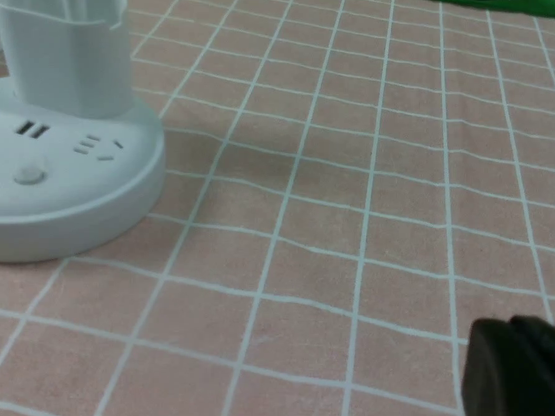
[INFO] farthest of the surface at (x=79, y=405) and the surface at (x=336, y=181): the surface at (x=336, y=181)
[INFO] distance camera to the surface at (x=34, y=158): 277mm
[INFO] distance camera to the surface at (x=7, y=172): 269mm
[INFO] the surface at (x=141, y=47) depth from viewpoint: 420mm
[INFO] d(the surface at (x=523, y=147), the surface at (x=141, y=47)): 279mm
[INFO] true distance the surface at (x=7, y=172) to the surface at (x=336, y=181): 174mm
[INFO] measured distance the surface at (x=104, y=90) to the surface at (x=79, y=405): 157mm
